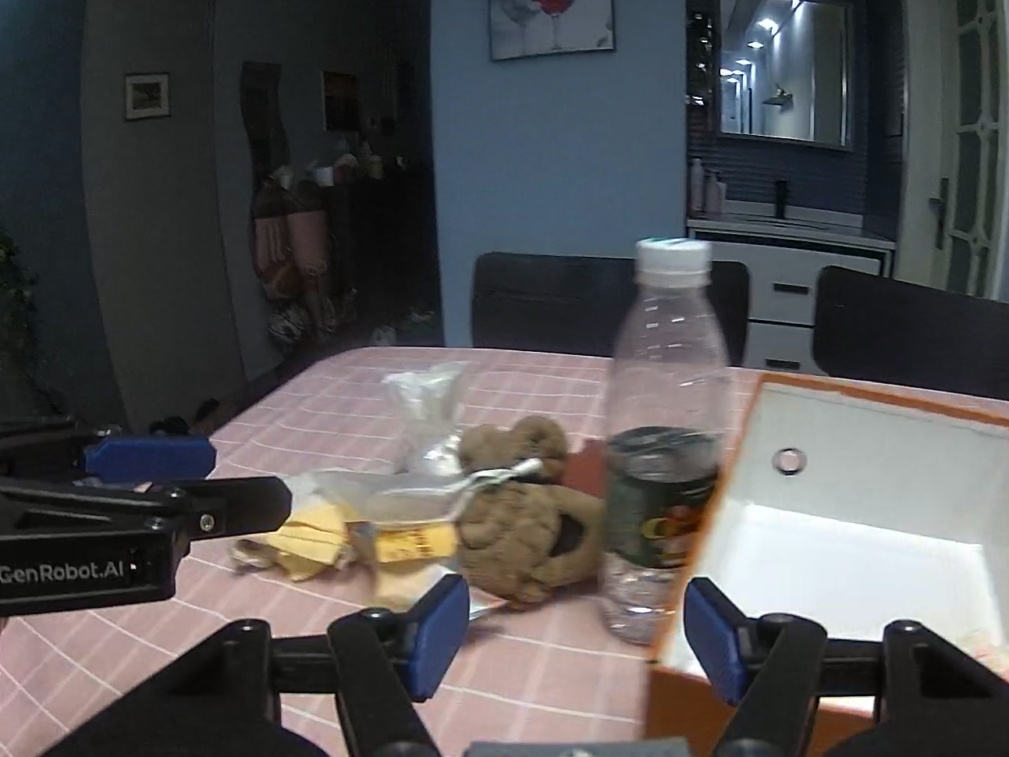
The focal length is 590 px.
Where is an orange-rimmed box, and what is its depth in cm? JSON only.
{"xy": [919, 509], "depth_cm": 41.0}
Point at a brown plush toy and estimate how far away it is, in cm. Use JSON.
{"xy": [529, 537], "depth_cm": 35.6}
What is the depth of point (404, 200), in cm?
328.1
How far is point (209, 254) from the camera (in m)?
2.219
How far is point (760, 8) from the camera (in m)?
1.882
